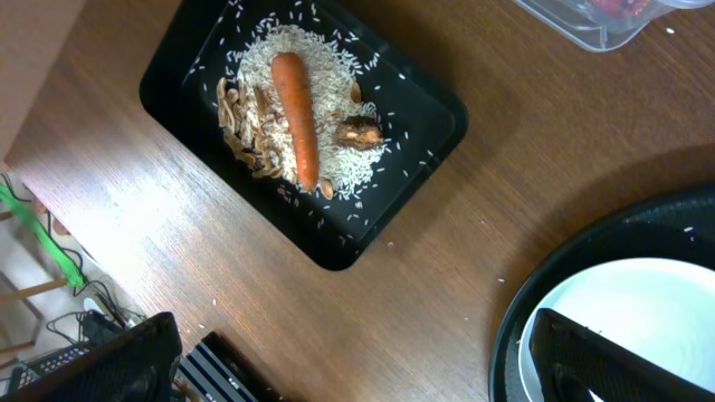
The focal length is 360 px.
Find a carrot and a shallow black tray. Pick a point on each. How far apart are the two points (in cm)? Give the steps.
Carrot: pixel (288, 72), depth ~ 31.9 cm
Shallow black tray: pixel (187, 67), depth ~ 37.2 cm
Difference across the image ~ 11.8 cm
Depth difference = 37.2 - 31.9 = 5.3 cm
Distance = sqrt(difference across the image**2 + depth difference**2) = sqrt(11.8**2 + 5.3**2) = 12.9 cm
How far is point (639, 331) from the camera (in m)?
0.307
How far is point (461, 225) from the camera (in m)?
0.335
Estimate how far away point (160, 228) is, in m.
0.420
